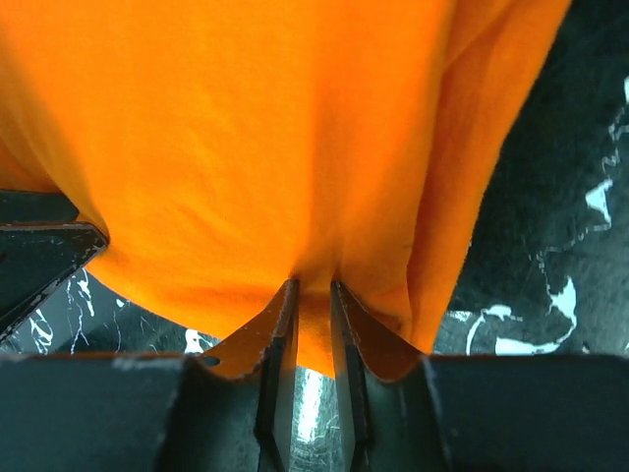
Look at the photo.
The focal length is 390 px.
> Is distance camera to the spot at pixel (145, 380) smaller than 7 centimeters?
Yep
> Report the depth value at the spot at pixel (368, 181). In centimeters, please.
11.9 centimeters
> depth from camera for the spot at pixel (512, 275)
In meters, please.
0.127 meters
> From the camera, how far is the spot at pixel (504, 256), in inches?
4.9 inches
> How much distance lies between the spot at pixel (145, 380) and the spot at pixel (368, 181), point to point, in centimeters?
9.5 centimeters
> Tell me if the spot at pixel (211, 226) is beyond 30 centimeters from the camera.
Nope
